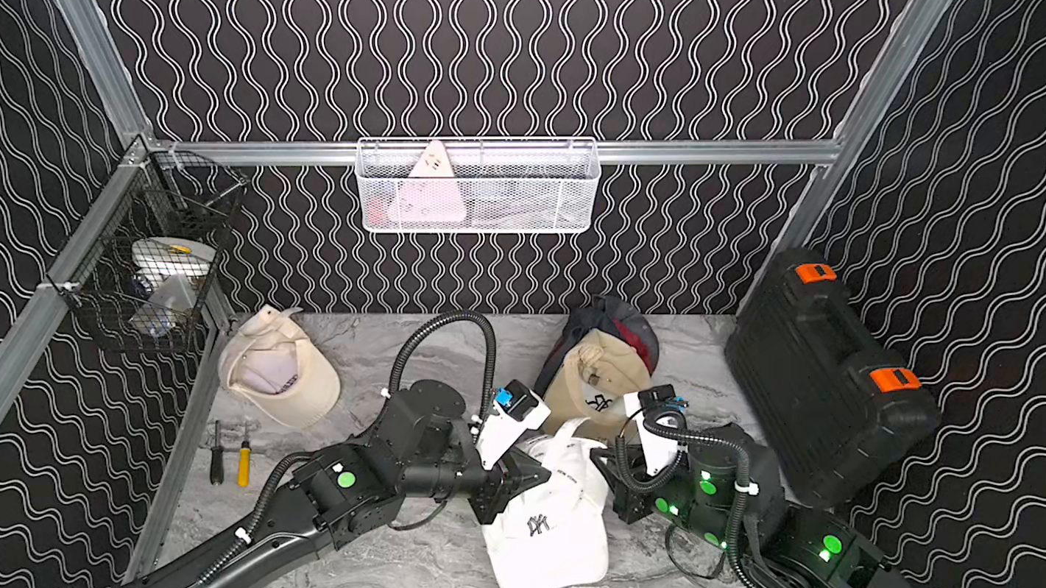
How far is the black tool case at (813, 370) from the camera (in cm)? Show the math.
Edge pixels: (755, 408), (871, 331)
True size ≈ 24.5 cm
Size in the image = sqrt((871 - 755)^2 + (408 - 331)^2) = 139 px
Focal length ≈ 550 px
Distance = focal length * true size / size in the image = 550 * 24.5 / 139 = 96.9 cm
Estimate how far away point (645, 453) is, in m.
0.59
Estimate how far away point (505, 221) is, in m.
0.92
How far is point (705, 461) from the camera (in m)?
0.49
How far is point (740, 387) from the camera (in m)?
1.09
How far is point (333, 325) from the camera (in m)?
1.22
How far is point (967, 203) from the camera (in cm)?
71.9
